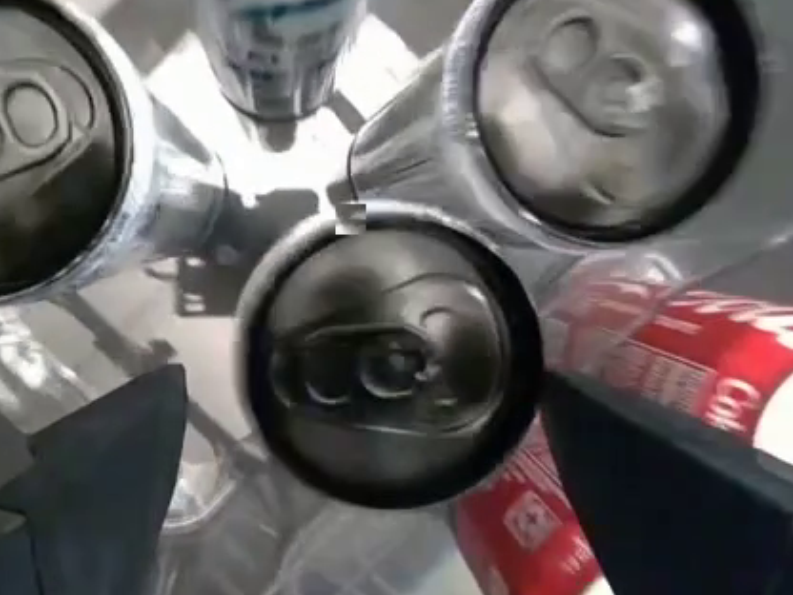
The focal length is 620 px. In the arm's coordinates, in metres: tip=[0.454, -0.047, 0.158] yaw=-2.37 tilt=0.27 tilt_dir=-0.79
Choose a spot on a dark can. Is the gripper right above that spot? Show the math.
Dark can: at (391, 353)
Where the gripper would land: (366, 382)
Gap right in the picture ≈ 0.003 m
Gap up in the picture ≈ 0.006 m
Picture right, in the arm's axes = (cos(yaw), sin(yaw)) = (cos(-2.37), sin(-2.37)) = (-0.717, -0.697)
Picture up, in the arm's axes = (-sin(yaw), cos(yaw)) = (0.697, -0.717)
Move = gap right × picture right + gap up × picture up = 0.003 × (-0.717, -0.697) + 0.006 × (0.697, -0.717) = (0.002, -0.006) m
New position = tip + move = (0.454, -0.047) + (0.002, -0.006) = (0.456, -0.053) m
Length of the move = √(0.002² + (-0.006)²) = 0.006 m
Lined up (within 0.02 m)? 0.006 < 0.02, so yes
